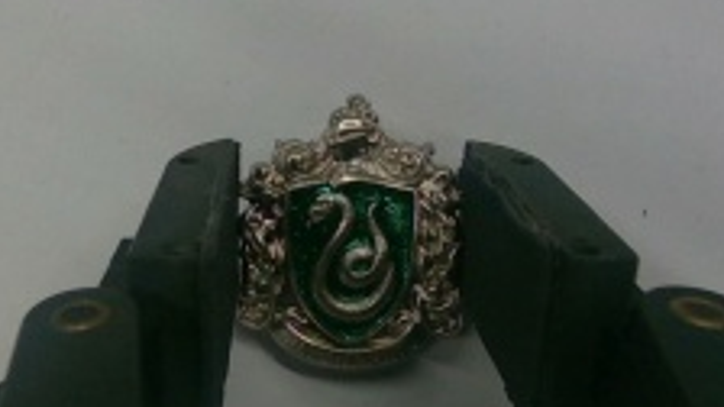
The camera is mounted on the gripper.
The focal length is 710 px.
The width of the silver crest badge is 0.03 metres.
